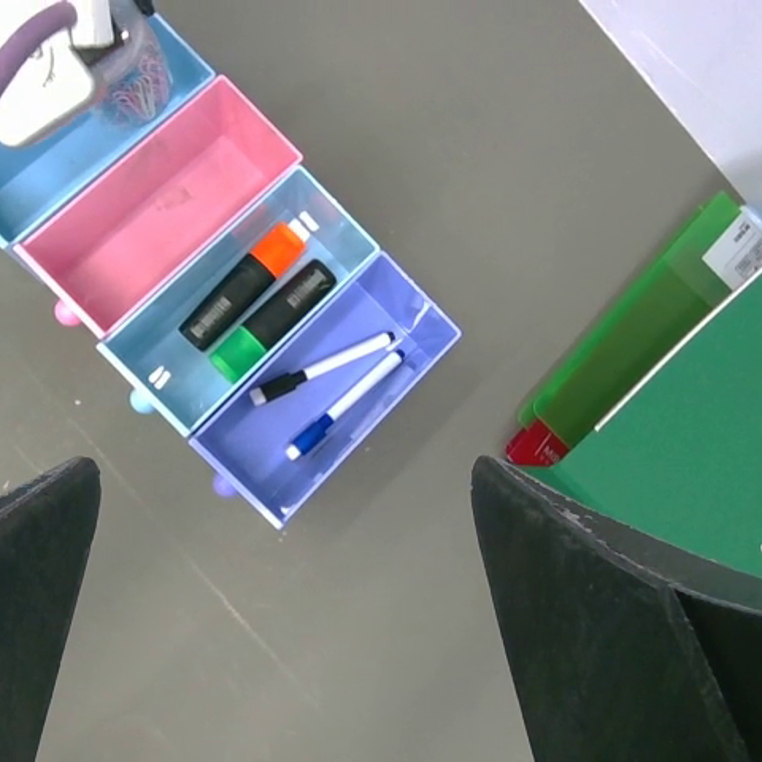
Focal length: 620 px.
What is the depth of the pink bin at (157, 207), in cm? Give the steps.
Actual size ≈ 17.8 cm
Edges: (57, 292), (266, 119)
Size in the image = √((266 − 57)² + (292 − 119)²) = 271 px
Distance = focal length × actual size ÷ size in the image = 620 × 17.8 ÷ 271 = 40.7 cm
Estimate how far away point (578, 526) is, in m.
0.10
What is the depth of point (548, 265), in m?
0.48
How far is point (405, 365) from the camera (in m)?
0.45
